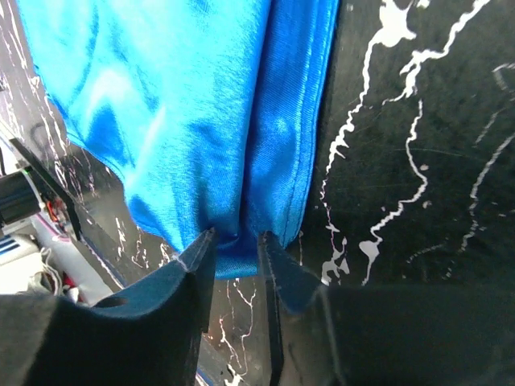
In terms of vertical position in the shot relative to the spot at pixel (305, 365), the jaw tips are further up.
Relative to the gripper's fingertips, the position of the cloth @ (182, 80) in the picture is higher.
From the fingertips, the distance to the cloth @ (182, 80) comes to 67 millimetres.
